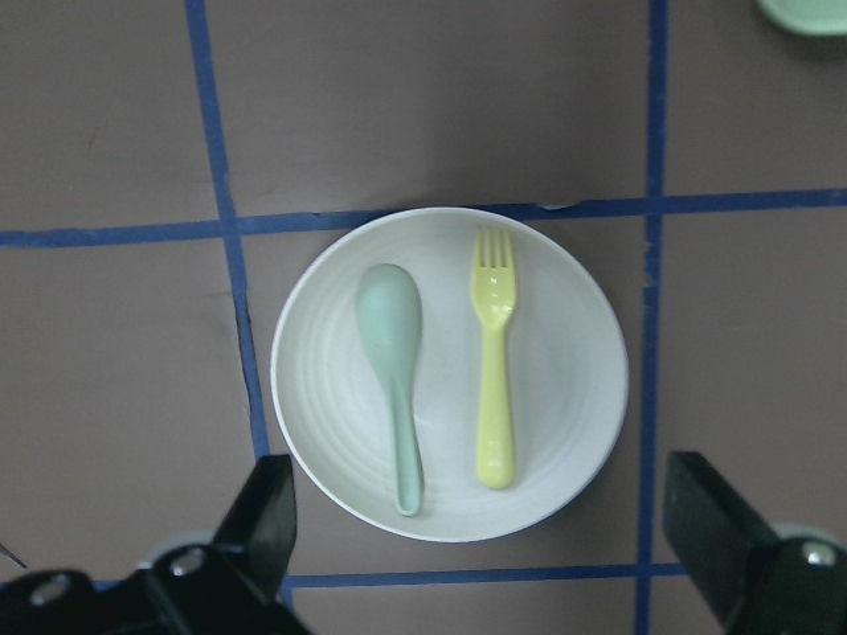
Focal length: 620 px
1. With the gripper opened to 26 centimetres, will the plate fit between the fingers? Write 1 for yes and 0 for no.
1
